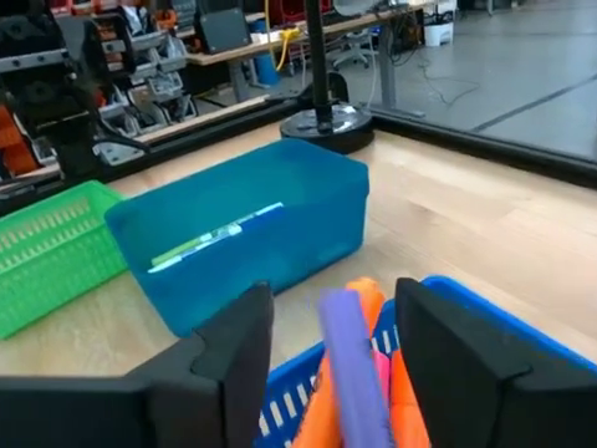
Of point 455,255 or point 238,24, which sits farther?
point 238,24

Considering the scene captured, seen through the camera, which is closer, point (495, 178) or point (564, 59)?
point (495, 178)

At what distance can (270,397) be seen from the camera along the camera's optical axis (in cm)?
16.9

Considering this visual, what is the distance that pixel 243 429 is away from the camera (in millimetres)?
73

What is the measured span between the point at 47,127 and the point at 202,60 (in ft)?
5.240

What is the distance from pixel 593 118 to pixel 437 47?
99.93 inches

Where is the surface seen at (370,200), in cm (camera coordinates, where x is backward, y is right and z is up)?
(-39.6, 6.9, 2.2)

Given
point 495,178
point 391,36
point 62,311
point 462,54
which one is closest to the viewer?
point 62,311

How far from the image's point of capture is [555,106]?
259.0 cm

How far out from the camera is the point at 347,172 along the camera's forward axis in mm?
325

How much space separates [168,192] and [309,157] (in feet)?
0.416

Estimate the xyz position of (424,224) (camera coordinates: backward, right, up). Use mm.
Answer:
(-348, 108, -1)

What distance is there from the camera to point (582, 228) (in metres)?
0.308

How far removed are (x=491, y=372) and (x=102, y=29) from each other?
1.436 ft

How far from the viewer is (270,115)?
2.142ft

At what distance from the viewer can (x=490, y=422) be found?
0.064 meters

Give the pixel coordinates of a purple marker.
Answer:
(351, 355)

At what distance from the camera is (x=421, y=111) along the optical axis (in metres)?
2.908
